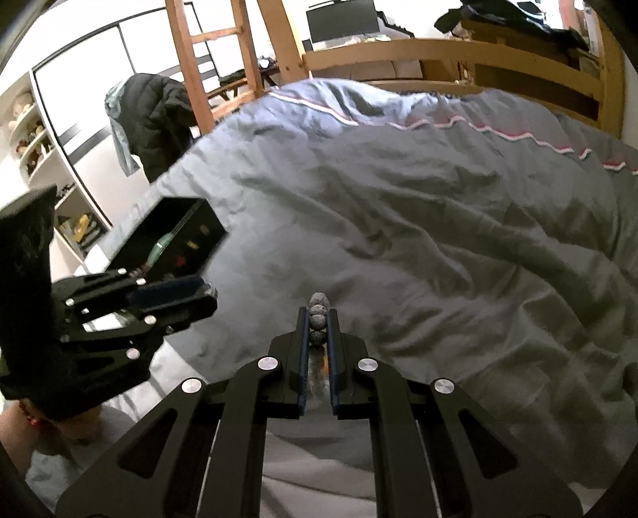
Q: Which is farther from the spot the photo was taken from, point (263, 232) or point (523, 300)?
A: Point (263, 232)
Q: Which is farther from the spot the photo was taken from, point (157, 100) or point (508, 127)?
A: Point (157, 100)
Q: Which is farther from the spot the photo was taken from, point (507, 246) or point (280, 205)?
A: Point (280, 205)
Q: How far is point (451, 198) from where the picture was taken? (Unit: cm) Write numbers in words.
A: Twenty-four centimetres
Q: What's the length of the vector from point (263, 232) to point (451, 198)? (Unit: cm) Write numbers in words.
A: Twenty-three centimetres
